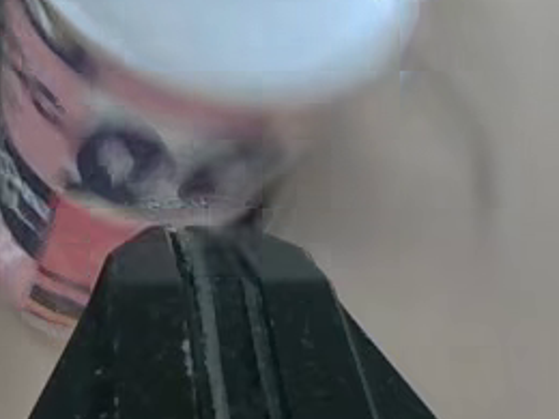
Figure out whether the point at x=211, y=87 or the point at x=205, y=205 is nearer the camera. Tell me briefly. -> Closer: the point at x=211, y=87
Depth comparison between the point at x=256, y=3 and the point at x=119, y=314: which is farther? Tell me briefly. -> The farther one is the point at x=256, y=3.
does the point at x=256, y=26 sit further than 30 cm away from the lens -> no
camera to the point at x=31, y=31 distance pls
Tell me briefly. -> The point at x=31, y=31 sits about 13.5 cm away.
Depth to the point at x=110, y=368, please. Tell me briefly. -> I'd say 6.5 cm.
